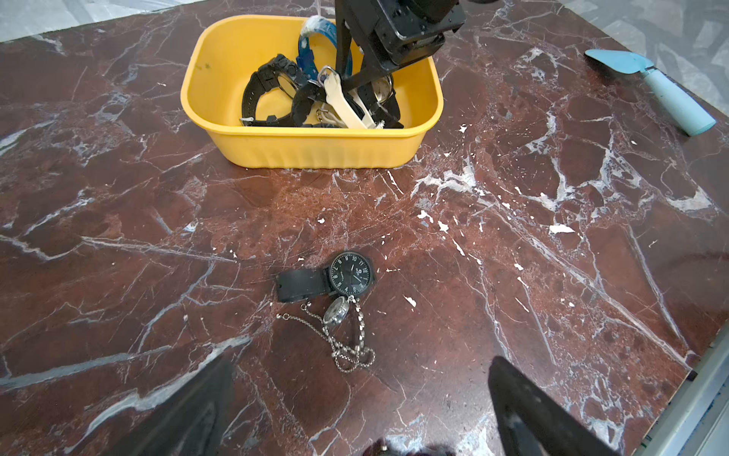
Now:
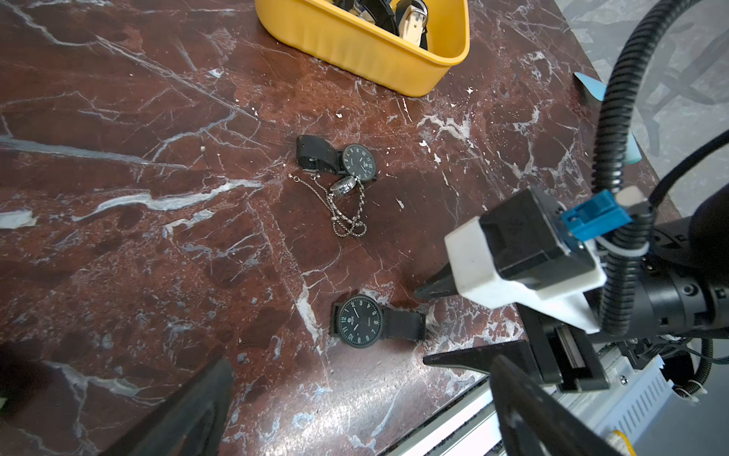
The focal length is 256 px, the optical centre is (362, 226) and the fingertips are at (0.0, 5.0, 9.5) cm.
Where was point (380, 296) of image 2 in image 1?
[410, 440]
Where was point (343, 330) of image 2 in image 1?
out of view
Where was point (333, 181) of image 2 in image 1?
[327, 303]
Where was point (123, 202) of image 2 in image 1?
[112, 412]
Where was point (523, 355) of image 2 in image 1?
out of view
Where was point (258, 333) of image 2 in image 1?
out of view
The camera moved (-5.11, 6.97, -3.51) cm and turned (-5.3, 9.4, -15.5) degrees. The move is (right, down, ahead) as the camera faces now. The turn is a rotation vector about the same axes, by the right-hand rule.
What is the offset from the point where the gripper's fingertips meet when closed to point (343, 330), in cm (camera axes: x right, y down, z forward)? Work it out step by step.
In image 1: out of view, so can't triangulate
Estimated depth ≈ 21.0 cm
Right of the camera ≈ -1.6 cm
Down from the camera ≈ 8.0 cm
Offset = (right, down, depth) - fingertips = (-1.6, 8.0, 21.0) - (0.0, 5.0, 9.5) = (-1.6, 3.0, 11.5) cm
Between the fingers? no
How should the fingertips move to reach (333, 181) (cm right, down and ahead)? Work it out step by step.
In image 1: (327, 303)
Lens distortion: small, but non-square pixels can throw off triangulation
Estimated depth ≈ 25.7 cm
Right of the camera ≈ -2.9 cm
Down from the camera ≈ -4.3 cm
Offset = (right, down, depth) - fingertips = (-2.9, -4.3, 25.7) - (0.0, 5.0, 9.5) = (-2.9, -9.3, 16.2) cm
Between the fingers? no
